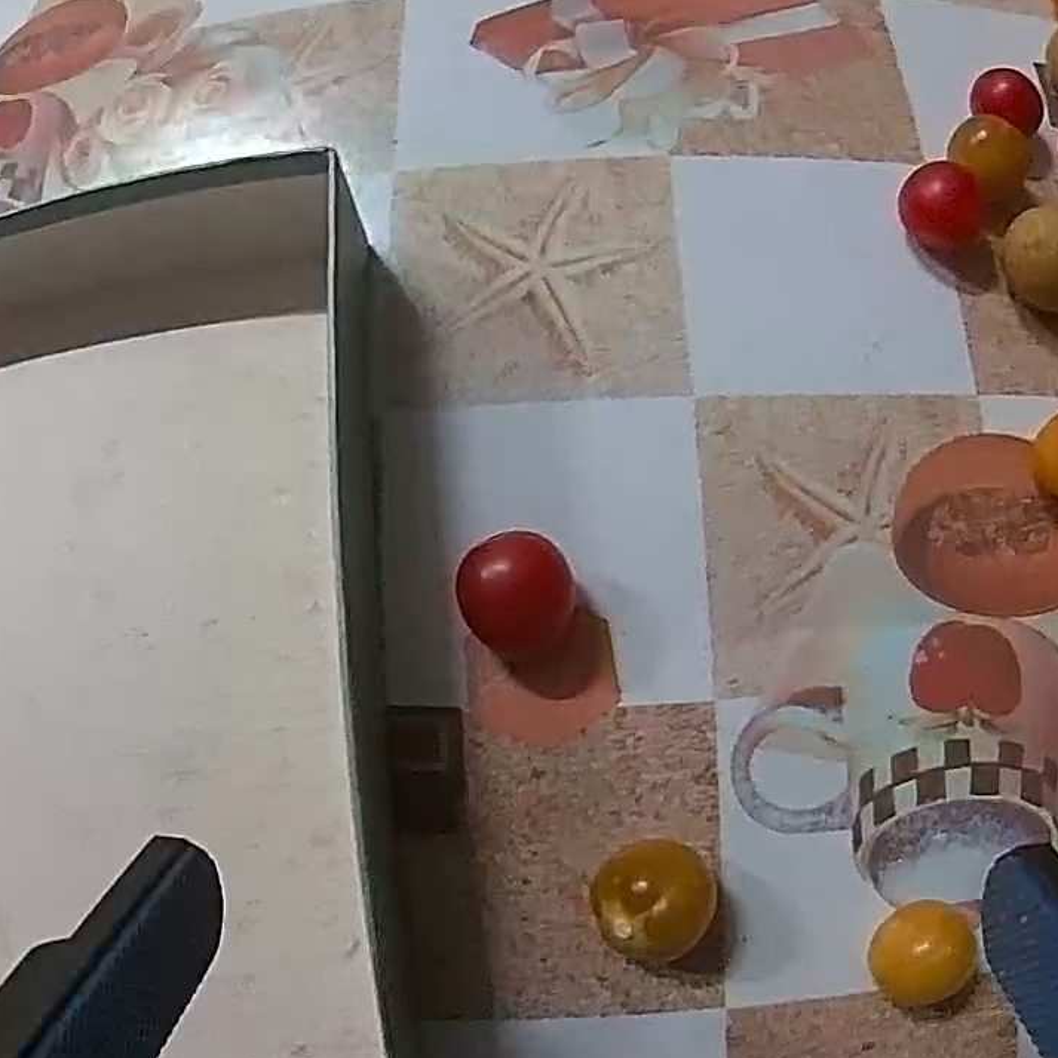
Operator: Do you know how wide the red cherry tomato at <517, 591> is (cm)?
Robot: ~2.2 centimeters
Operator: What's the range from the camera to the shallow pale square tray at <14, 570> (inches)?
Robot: ~7.1 inches
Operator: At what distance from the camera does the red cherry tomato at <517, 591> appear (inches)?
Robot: ~6.6 inches
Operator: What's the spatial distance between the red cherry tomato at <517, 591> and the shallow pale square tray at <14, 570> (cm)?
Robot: ~12.1 centimeters
